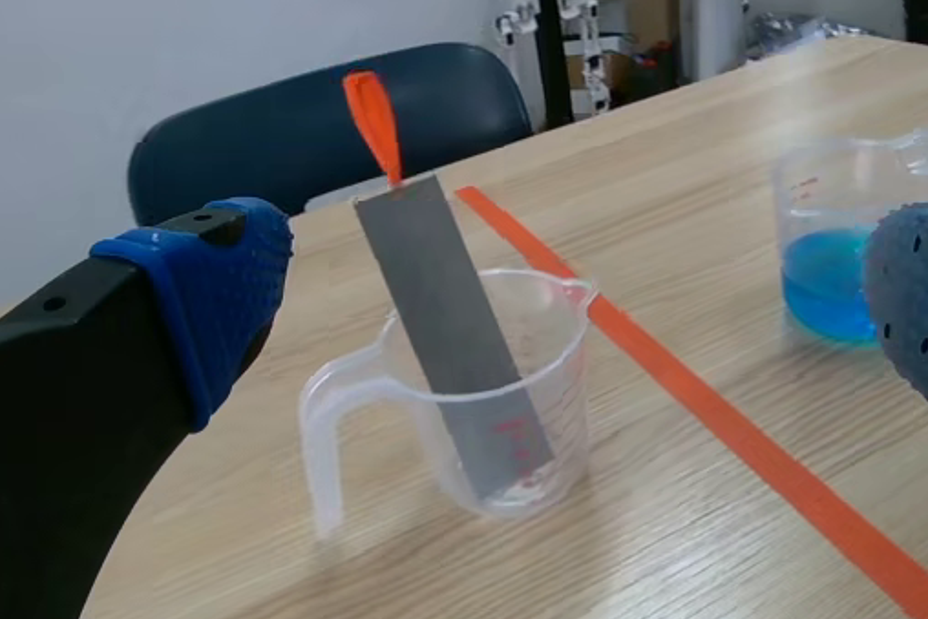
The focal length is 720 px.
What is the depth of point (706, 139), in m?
0.653
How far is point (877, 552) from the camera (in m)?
0.283
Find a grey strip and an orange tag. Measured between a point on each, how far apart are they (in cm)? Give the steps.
Grey strip: pixel (441, 313), depth ≈ 33.4 cm
Orange tag: pixel (371, 121), depth ≈ 33.4 cm
Offset in the image plane ≈ 9.5 cm
Depth offset = 33.4 - 33.4 = 0.0 cm
Distance = √(offset in the image plane² + depth offset²) = √(9.5² + 0.0²) = 9.5 cm
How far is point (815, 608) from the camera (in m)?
0.268
